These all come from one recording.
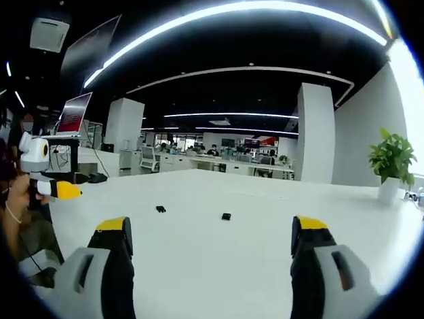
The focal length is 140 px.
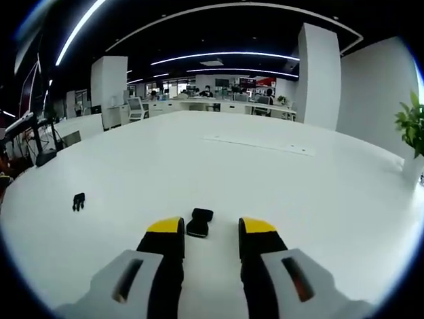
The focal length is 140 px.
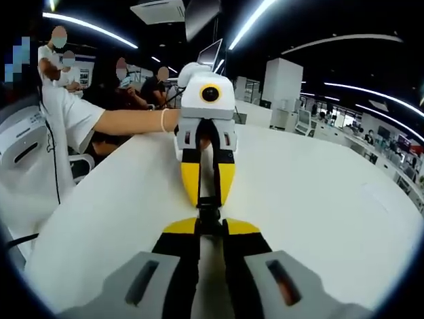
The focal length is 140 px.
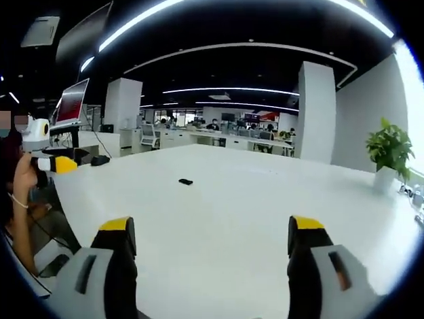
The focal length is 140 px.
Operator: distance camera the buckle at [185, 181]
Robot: 0.42 meters
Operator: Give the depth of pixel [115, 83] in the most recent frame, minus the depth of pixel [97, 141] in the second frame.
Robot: 3.29 meters
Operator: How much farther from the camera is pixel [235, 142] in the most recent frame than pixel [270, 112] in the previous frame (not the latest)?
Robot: 0.72 meters
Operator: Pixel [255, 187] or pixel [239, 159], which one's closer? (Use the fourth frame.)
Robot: Pixel [255, 187]
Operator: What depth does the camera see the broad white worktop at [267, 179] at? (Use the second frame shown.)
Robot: 0.20 meters
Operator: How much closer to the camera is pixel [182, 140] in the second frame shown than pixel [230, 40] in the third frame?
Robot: 2.88 meters
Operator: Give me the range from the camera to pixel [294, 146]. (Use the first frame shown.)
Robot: 4.68 meters
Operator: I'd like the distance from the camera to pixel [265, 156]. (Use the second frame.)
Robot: 0.28 meters
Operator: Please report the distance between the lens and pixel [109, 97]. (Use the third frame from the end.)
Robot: 3.23 meters
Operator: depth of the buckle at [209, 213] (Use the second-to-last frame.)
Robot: 0.14 meters
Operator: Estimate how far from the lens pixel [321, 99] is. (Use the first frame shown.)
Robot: 2.31 meters
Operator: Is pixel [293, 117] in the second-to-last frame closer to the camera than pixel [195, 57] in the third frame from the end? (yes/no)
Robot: Yes
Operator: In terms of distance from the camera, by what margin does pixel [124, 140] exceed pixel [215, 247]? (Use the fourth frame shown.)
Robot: 3.72 meters
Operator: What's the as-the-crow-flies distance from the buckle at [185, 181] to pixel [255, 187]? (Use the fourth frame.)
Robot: 0.21 meters
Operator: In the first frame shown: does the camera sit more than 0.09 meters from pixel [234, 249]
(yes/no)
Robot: Yes
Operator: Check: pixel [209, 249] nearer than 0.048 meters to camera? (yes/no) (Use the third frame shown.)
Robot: No
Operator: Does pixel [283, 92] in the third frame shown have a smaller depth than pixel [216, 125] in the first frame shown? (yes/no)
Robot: Yes
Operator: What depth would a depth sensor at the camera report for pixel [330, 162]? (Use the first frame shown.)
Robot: 2.20 meters
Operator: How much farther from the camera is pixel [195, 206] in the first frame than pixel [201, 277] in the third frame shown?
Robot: 0.31 meters
